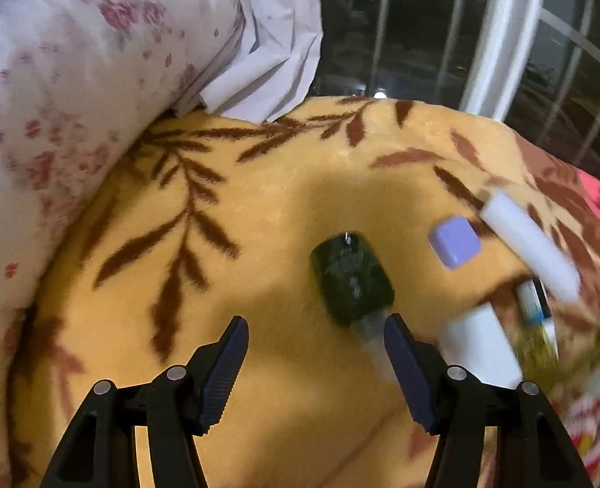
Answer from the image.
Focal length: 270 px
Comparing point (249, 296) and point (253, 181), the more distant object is point (253, 181).
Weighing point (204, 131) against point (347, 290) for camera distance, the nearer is point (347, 290).
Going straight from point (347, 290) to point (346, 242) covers 29 millimetres.
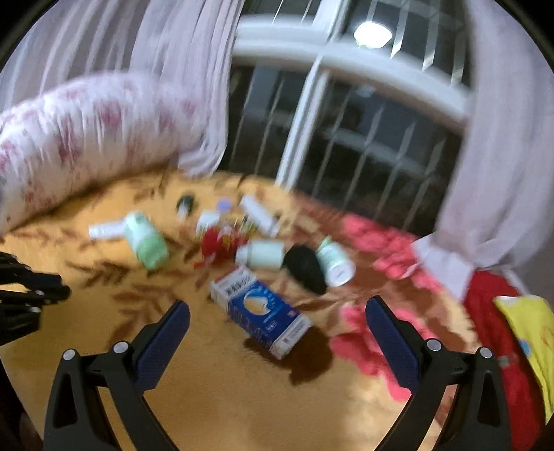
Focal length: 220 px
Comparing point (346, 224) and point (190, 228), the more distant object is point (346, 224).
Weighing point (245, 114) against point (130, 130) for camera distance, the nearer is point (130, 130).
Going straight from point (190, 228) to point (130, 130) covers 280 millimetres.
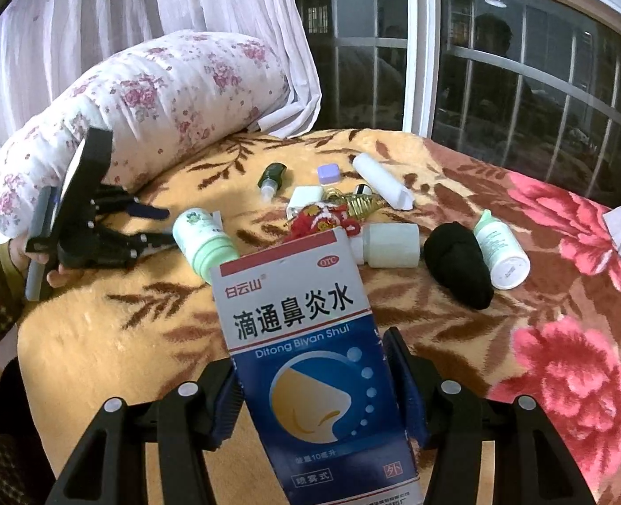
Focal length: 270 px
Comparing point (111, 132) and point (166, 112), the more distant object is point (166, 112).
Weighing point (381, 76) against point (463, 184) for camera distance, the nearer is point (463, 184).
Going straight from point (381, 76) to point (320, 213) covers 507 millimetres.
